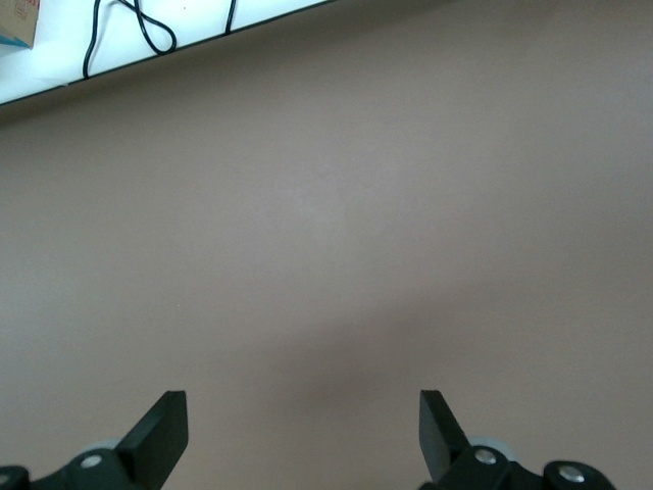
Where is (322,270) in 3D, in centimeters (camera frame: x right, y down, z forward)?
(-1.0, 3.0, 57.0)

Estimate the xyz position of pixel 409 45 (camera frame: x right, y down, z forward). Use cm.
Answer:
(11.6, -29.5, 56.8)

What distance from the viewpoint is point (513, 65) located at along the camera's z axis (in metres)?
0.561

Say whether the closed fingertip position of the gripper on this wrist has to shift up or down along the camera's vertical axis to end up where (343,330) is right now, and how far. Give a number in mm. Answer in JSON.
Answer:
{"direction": "down", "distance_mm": 54}

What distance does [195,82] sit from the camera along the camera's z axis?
1.904ft

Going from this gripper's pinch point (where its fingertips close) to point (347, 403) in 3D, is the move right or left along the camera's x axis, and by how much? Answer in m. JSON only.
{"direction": "right", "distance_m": 0.036}

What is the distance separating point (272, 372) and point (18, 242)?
0.429 m

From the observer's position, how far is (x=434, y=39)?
56.6 cm

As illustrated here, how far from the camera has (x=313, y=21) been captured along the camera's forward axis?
574 millimetres

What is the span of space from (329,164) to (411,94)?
156mm

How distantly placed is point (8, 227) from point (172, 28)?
38.7 centimetres

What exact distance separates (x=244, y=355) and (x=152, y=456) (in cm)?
46.5

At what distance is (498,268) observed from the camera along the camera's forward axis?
55.9cm

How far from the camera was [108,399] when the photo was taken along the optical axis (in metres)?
0.581

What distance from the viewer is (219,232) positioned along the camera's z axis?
576mm

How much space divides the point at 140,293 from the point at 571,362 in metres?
0.629

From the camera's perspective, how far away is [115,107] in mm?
585

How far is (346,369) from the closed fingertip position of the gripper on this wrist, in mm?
419

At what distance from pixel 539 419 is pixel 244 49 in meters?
0.680

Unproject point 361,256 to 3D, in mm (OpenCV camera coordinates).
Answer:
(46, 10, 568)

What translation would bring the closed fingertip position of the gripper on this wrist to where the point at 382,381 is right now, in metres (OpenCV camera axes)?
(0.085, 0.126, 0.400)

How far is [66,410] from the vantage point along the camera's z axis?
0.583m
